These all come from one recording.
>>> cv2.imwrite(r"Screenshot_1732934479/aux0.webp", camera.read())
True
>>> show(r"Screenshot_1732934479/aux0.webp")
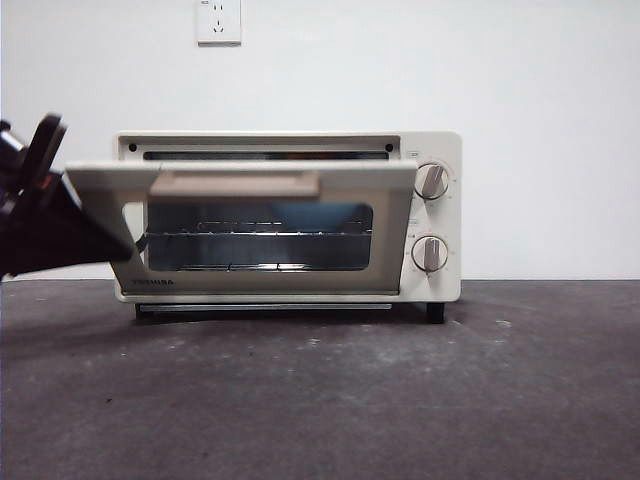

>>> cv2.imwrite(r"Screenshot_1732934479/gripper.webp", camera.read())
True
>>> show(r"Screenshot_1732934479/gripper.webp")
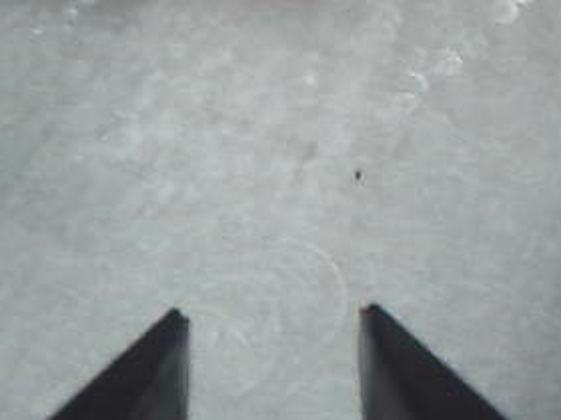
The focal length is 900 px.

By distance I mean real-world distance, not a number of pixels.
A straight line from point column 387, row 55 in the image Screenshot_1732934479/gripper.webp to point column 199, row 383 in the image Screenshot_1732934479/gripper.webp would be 18 cm long.
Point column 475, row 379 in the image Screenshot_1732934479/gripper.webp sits 36 cm from the camera.
